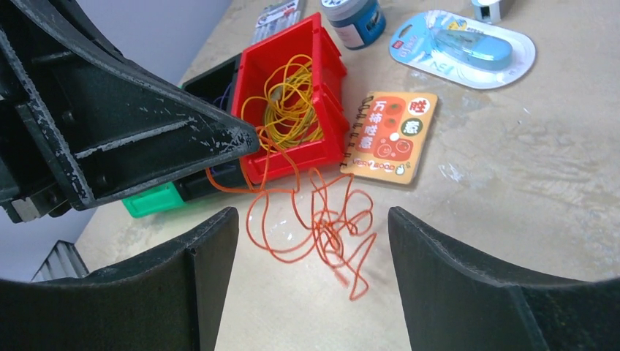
Query: How much more must the gripper move forward for its fingers to be level with the small orange notebook seen at (395, 116)? Use a full sentence.
Result: Along the tool axis, the small orange notebook seen at (395, 116) sits beyond the tool tip by 7.2 inches.
Query: Do you need to move left to be aligned with the small orange notebook seen at (395, 116)?
Result: No
